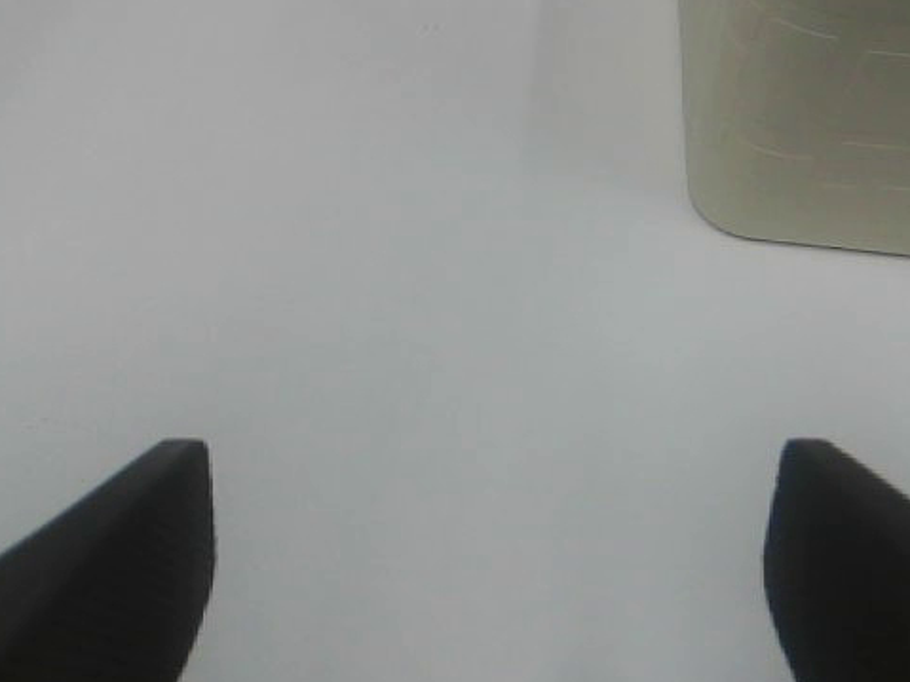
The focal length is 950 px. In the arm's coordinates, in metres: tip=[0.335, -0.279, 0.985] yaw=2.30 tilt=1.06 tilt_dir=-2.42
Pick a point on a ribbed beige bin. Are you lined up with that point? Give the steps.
Ribbed beige bin: pixel (891, 69)
Where the gripper would land if it went straight down: below the image
Error right in the image ≈ 0.166 m
Error up in the image ≈ 0.247 m
Image right, in the arm's axes = (cos(yaw), sin(yaw)) = (cos(2.30), sin(2.30)) = (-0.666, 0.746)
Image up, in the arm's axes = (-sin(yaw), cos(yaw)) = (-0.746, -0.666)
Move = error right · image right + error up · image up = 0.166 · (-0.666, 0.746) + 0.247 · (-0.746, -0.666) = (-0.295, -0.041) m
New position = tip + move = (0.335, -0.279) + (-0.295, -0.041) = (0.040, -0.320) m
Length of the move = √((-0.295)² + (-0.041)²) = 0.298 m
Lined up (within 0.02 m)? 0.298 ≥ 0.02, so no
